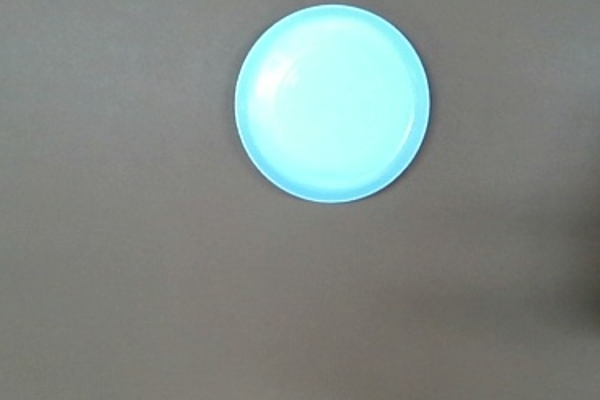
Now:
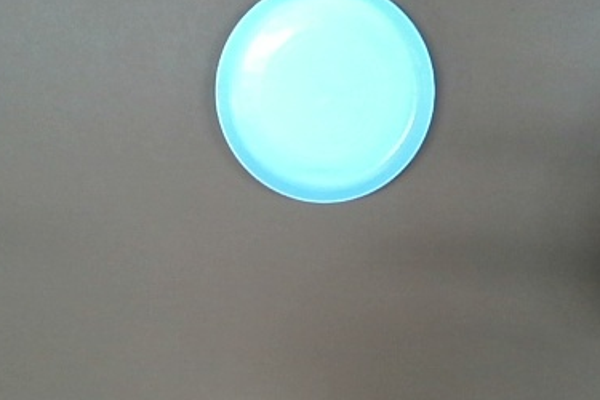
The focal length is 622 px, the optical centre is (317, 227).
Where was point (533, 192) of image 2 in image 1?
[518, 198]
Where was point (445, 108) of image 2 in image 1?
[439, 120]
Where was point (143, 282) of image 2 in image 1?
[160, 275]
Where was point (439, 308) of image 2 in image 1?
[432, 304]
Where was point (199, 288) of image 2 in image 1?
[211, 282]
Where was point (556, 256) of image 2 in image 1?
[538, 258]
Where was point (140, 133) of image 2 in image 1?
[164, 137]
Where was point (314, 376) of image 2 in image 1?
[315, 368]
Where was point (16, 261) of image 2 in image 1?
[44, 253]
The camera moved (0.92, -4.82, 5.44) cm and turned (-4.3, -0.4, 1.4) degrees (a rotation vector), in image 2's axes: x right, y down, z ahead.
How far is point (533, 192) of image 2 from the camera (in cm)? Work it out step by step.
In image 1: (518, 198)
Lens distortion: small
Corrected for the turn = (518, 198) rotated by (4.3, 0.4, -1.4) degrees = (523, 146)
Shift in y = 146 - 192 = -46 px
Pixels from centre = 146 - 227 = -81 px
Depth = (focal length * move down - pixels from centre * move ahead) / shift = (622 * (-4.82) - (-81) * 5.44) / (-46) = (-2998.04 - (-440.64)) / (-46) = -2557.4 / (-46) = 55.6 cm
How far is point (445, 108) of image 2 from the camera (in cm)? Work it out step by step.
In image 1: (439, 120)
Lens distortion: small
Corrected for the turn = (439, 120) rotated by (4.3, 0.4, -1.4) degrees = (442, 68)
Shift in y = 68 - 108 = -40 px
Pixels from centre = 68 - 227 = -159 px
Depth = (focal length * move down - pixels from centre * move ahead) / shift = (622 * (-4.82) - (-159) * 5.44) / (-40) = (-2998.04 - (-864.96)) / (-40) = -2133.08 / (-40) = 53.3 cm
